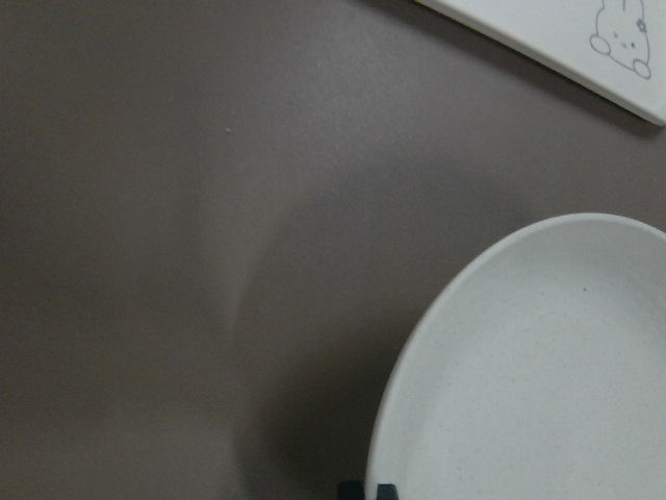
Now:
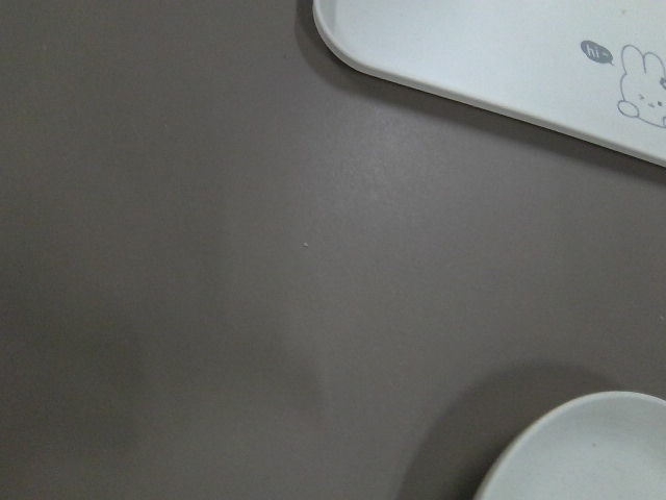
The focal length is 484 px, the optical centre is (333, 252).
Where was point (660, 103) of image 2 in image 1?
[633, 44]
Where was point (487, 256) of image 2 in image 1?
[432, 172]
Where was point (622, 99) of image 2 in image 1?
[596, 33]
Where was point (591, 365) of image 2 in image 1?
hidden
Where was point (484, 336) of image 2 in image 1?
[417, 254]
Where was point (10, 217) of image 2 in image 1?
out of view
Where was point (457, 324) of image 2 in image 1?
[391, 238]
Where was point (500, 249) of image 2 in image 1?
[446, 167]
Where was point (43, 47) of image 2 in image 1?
out of view
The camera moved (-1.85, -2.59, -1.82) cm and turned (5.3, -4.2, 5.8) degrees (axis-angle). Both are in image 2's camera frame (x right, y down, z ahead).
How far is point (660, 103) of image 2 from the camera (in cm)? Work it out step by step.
In image 1: (633, 44)
Lens distortion: small
Without the rotation = (633, 44) rotated by (-5.3, 4.2, -5.8) degrees = (651, 56)
Shift in y = 56 - 103 = -47 px
Pixels from centre = 56 - 252 = -196 px
Depth = (focal length × move down - pixels from centre × move ahead) / shift = (484 × (-2.59) - (-196) × (-1.82)) / (-47) = (-1253.56 - 356.72) / (-47) = -1610.28 / (-47) = 34.3 cm
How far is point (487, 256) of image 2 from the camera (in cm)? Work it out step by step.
In image 1: (432, 172)
Lens distortion: small
Without the rotation = (432, 172) rotated by (-5.3, 4.2, -5.8) degrees = (462, 205)
Shift in y = 205 - 256 = -51 px
Pixels from centre = 205 - 252 = -47 px
Depth = (focal length × move down - pixels from centre × move ahead) / shift = (484 × (-2.59) - (-47) × (-1.82)) / (-51) = (-1253.56 - 85.54) / (-51) = -1339.1 / (-51) = 26.3 cm
